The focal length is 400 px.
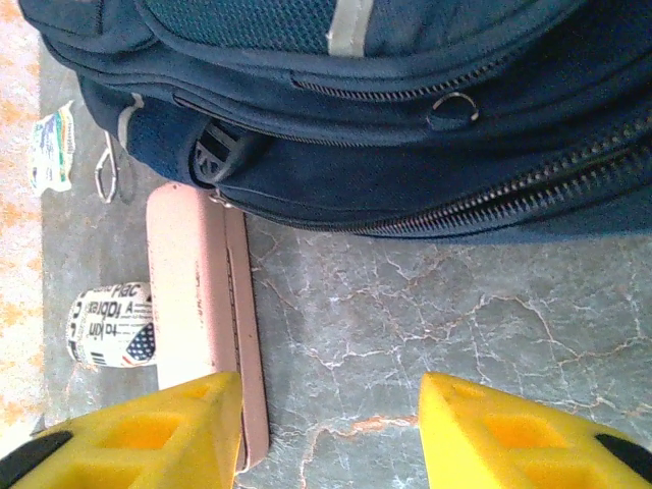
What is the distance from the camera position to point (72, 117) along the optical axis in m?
0.430

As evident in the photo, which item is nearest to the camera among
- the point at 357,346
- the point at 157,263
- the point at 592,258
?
the point at 592,258

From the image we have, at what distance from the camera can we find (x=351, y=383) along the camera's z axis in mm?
181

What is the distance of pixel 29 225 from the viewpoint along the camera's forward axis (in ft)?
1.893

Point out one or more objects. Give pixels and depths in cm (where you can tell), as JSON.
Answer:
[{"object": "greenish-white packet", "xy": [51, 152], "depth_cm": 46.7}, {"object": "pink pencil case", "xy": [188, 276], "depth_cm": 21.5}, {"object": "bent wire", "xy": [107, 173]}, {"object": "white printed packet", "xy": [110, 326], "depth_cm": 27.6}]

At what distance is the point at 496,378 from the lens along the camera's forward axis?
139 millimetres

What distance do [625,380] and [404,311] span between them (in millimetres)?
74

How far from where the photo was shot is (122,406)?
2.85 inches

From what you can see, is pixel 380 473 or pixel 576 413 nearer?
pixel 576 413

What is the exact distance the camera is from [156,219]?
23.8 centimetres

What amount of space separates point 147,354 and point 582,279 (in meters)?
0.254

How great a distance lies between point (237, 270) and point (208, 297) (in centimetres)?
2.2

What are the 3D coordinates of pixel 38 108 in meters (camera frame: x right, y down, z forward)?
(-0.432, -0.196, 0.583)

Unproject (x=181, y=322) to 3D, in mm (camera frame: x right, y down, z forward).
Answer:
(-83, 45, 221)

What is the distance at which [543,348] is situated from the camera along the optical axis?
0.422ft

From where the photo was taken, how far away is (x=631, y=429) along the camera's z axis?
4.48 inches

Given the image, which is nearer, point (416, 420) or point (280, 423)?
point (416, 420)

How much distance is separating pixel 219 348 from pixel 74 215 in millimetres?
327
